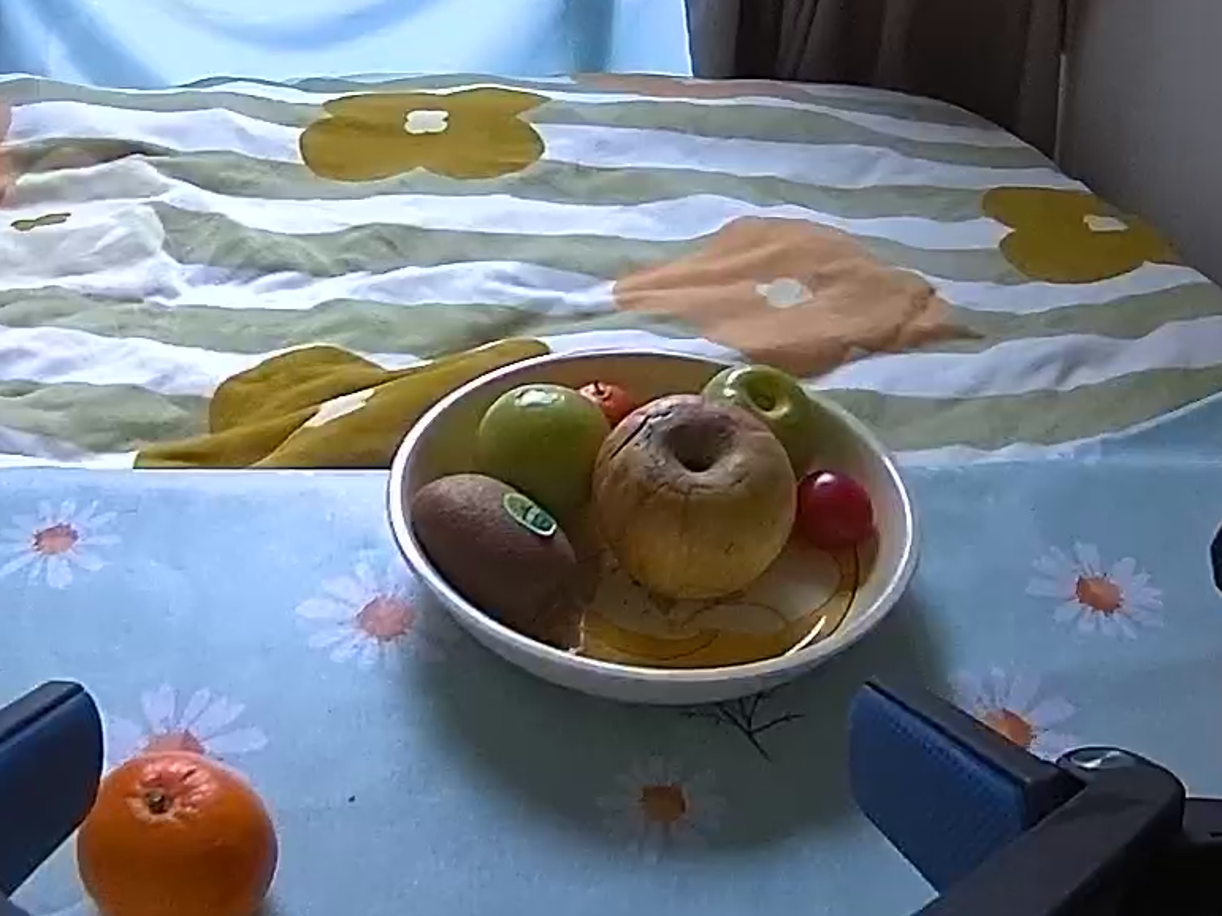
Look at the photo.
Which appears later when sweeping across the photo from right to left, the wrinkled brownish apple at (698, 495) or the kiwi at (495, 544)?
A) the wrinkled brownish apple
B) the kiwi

B

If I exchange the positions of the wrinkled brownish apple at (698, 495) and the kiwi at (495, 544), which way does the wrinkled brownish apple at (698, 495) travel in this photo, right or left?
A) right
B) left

B

